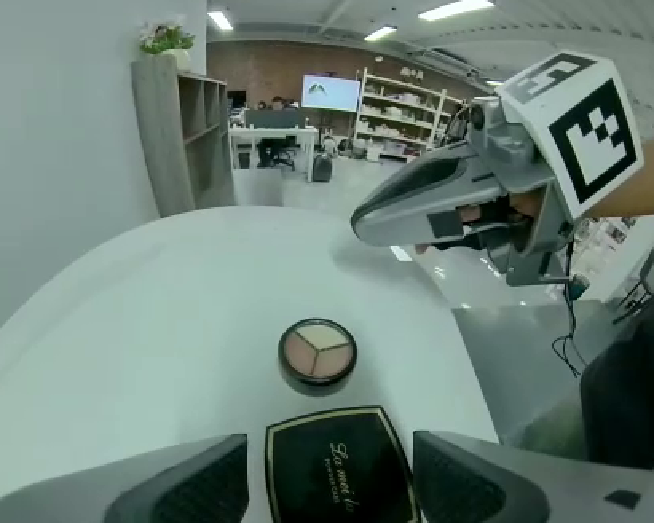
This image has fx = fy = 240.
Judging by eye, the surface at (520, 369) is 1025 millimeters from the camera.
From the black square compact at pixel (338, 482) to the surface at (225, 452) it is 55 millimeters.
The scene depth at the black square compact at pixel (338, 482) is 76 millimeters.
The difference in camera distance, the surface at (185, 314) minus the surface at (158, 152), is -487 millimeters.
